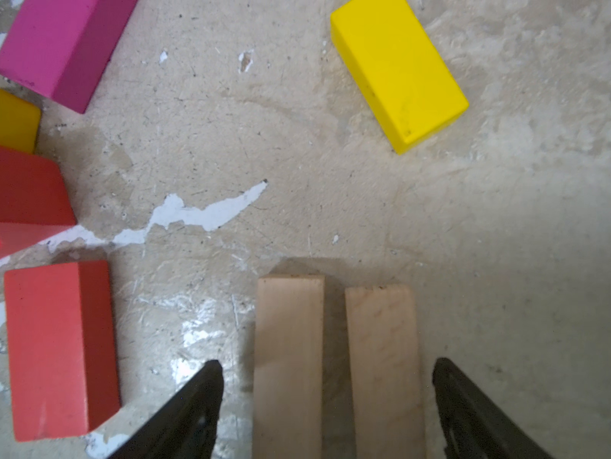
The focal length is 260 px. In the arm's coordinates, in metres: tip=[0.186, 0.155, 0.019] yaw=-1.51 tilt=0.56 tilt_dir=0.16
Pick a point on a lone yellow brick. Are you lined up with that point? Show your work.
Lone yellow brick: pixel (397, 75)
Going straight down, the gripper lands at: (323, 375)
Error right in the picture ≈ 0.029 m
Error up in the picture ≈ 0.104 m
Picture right, in the arm's axes = (cos(yaw), sin(yaw)) = (cos(-1.51), sin(-1.51)) = (0.061, -0.998)
Picture up, in the arm's axes = (-sin(yaw), cos(yaw)) = (0.998, 0.061)
Move = error right × picture right + error up × picture up = 0.029 × (0.061, -0.998) + 0.104 × (0.998, 0.061) = (0.106, -0.023) m
Goal = tip + move = (0.186, 0.155) + (0.106, -0.023) = (0.292, 0.132) m
Distance to move = √(0.106² + (-0.023)²) = 0.108 m
Lined up (within 0.02 m)? 0.108 ≥ 0.02, so no
